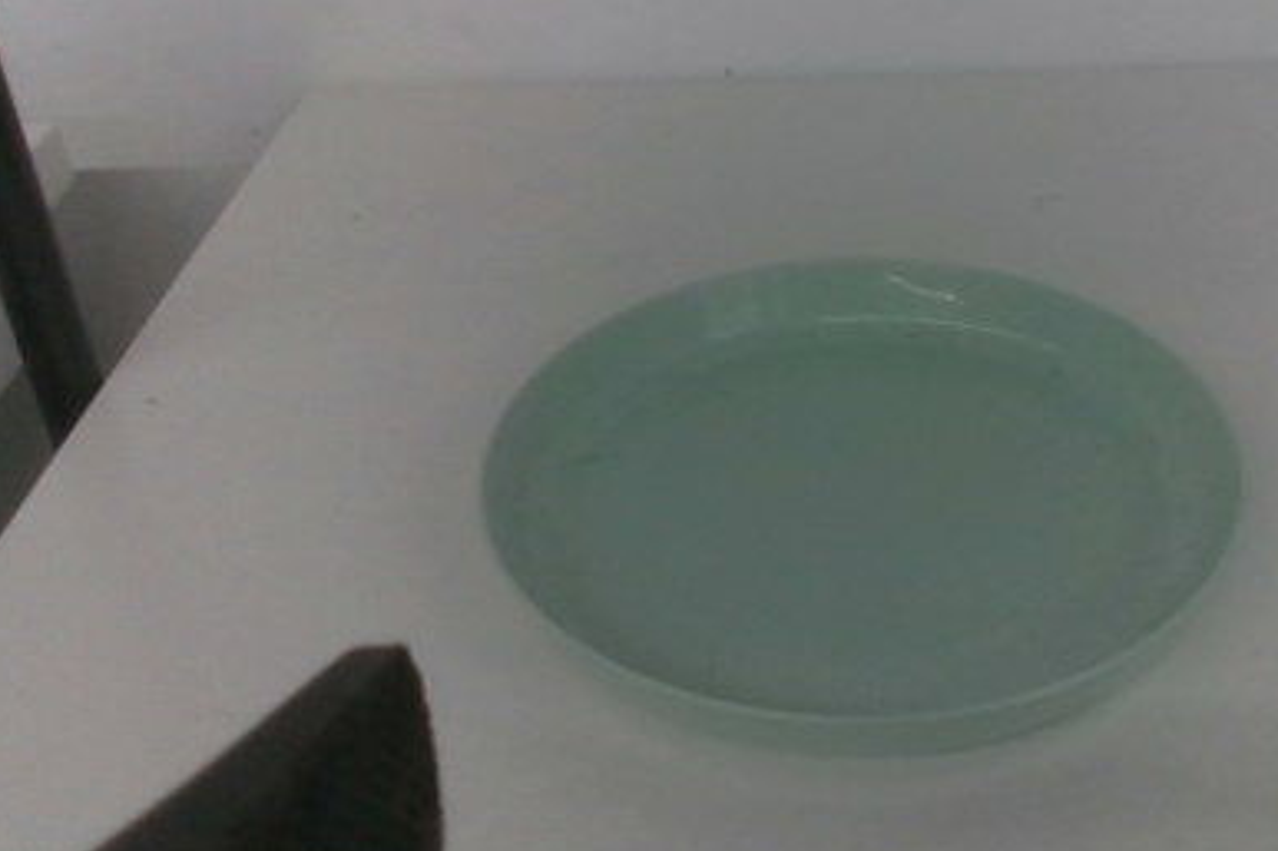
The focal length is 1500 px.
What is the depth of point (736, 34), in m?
0.627
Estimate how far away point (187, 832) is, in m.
0.087
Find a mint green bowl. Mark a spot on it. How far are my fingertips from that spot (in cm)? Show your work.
Where the fingertips would meet: pixel (879, 741), depth ≈ 11.9 cm
Mint green bowl: pixel (865, 481), depth ≈ 39.0 cm
Forward = object depth - fingertip depth = 39.0 - 11.9 = 27.1 cm
Right of the fingertips ≈ 0.6 cm
Down from the fingertips ≈ 0.3 cm
Straight-line distance = √(forward² + right² + down²) = √(27.1² + 0.6² + 0.3²) = 27.1 cm
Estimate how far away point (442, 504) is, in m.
0.388
